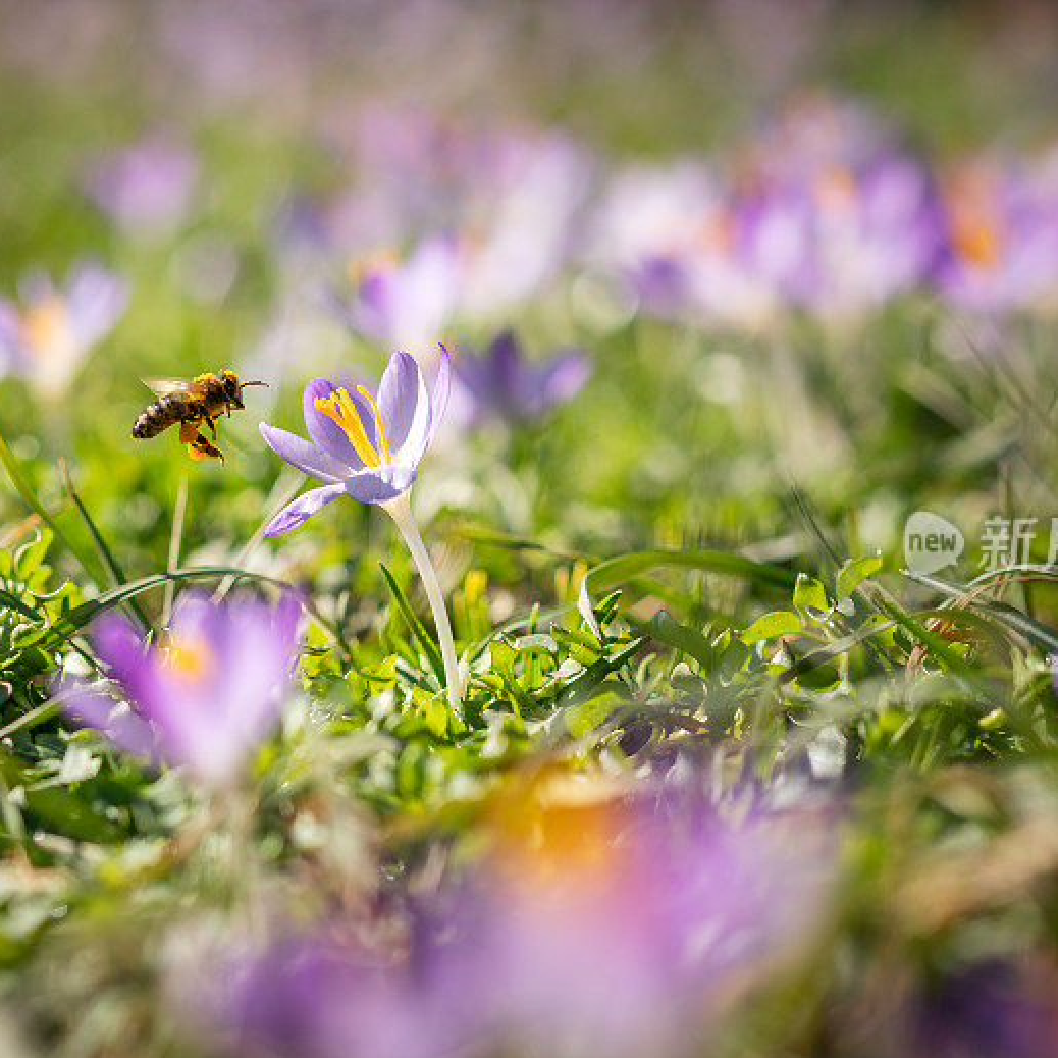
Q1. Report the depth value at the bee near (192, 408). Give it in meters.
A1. Looks like 0.44 m.

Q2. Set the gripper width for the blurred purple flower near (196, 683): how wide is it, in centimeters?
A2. Roughly 5 cm.

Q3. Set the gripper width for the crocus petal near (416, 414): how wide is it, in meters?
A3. About 0.01 m.

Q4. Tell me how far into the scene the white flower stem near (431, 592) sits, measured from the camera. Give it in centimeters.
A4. That's 39 cm.

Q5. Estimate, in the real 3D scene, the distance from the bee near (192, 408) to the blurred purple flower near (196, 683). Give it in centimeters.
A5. Estimated: 11 cm.

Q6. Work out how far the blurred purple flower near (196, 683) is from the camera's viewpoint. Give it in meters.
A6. Estimated at 0.35 m.

